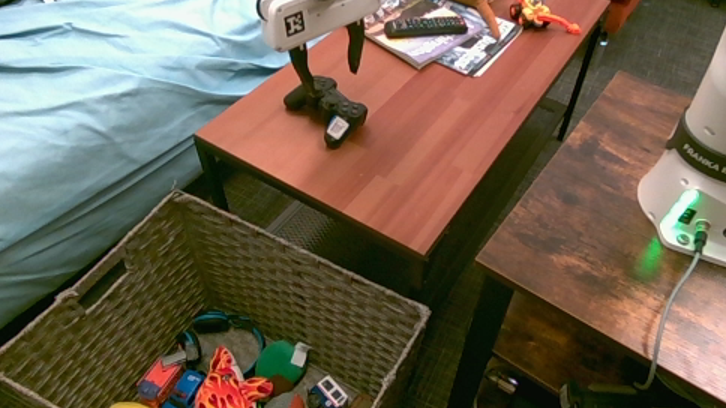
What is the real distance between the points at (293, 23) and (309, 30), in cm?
3.2
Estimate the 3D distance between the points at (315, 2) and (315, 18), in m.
0.02
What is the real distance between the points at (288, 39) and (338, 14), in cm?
8.9
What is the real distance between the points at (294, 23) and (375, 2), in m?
0.15
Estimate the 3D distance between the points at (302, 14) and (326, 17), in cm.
4.1
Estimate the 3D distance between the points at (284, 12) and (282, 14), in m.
0.003
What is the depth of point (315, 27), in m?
0.86
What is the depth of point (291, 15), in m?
0.82
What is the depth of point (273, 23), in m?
0.81
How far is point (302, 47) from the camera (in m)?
0.87
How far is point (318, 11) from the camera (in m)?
0.85
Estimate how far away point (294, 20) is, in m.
0.83
